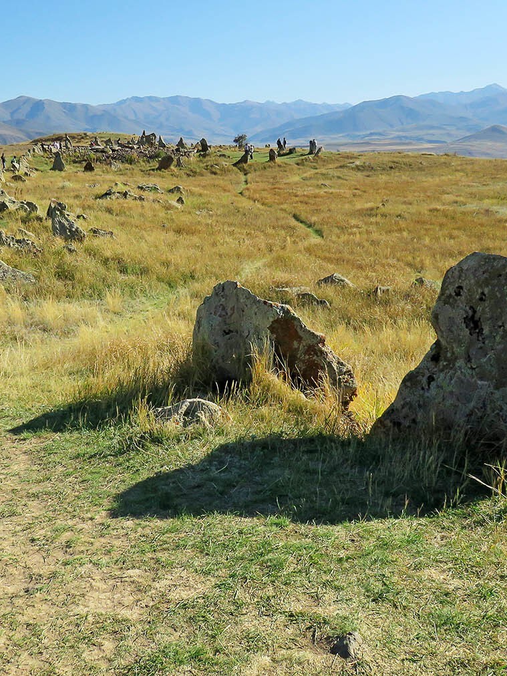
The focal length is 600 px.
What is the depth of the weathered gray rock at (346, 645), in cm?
301.4
